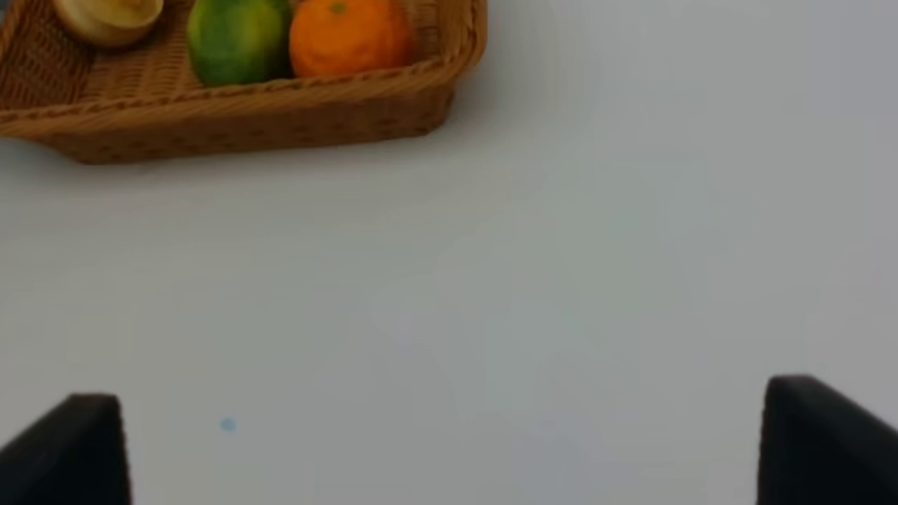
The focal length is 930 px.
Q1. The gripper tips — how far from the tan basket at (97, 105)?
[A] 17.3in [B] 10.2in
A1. [A] 17.3in

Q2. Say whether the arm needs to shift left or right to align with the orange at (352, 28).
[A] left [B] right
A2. [A] left

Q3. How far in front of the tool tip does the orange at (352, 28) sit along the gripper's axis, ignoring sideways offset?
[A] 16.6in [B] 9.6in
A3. [A] 16.6in

